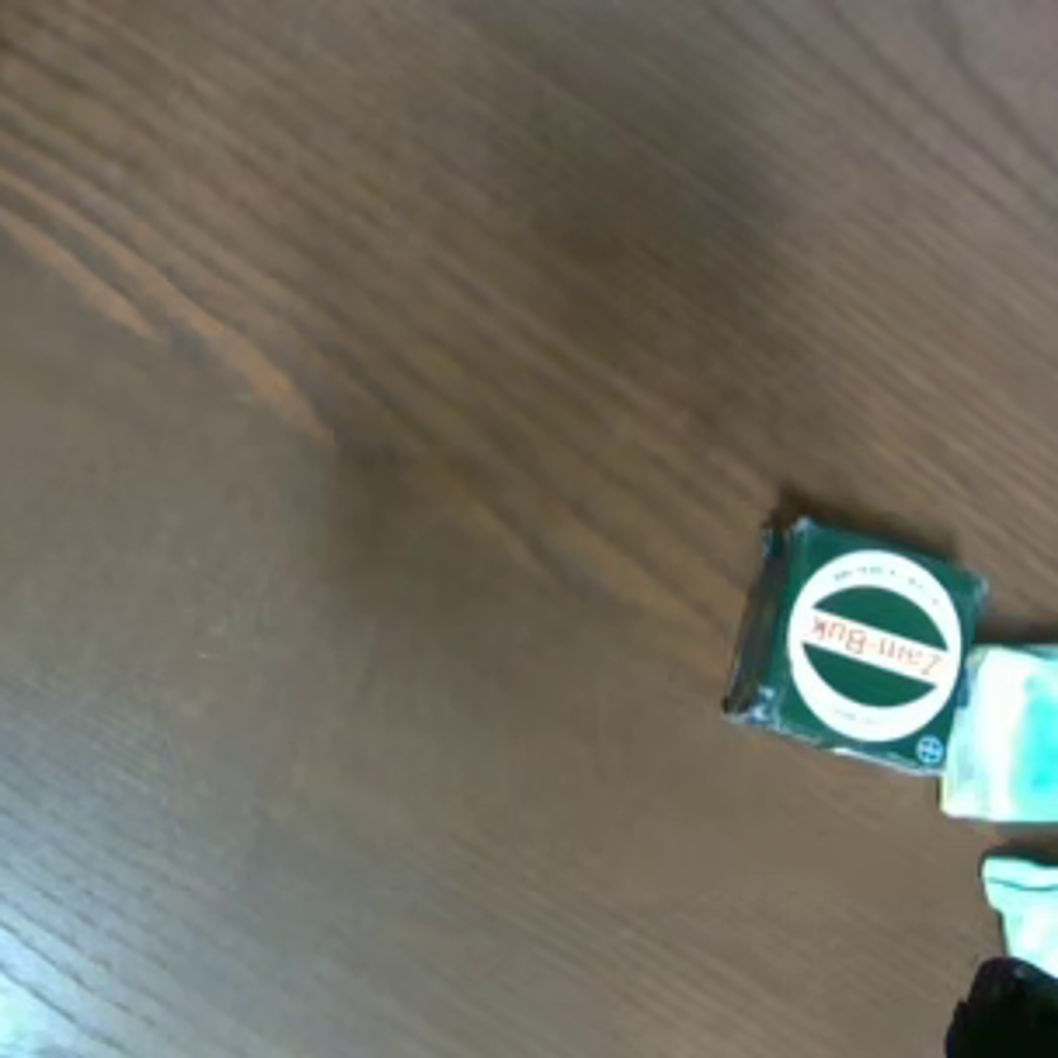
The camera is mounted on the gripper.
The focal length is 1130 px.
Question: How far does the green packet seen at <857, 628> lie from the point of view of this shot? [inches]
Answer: ~13.0 in

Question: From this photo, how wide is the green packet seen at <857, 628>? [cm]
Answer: ~6.4 cm

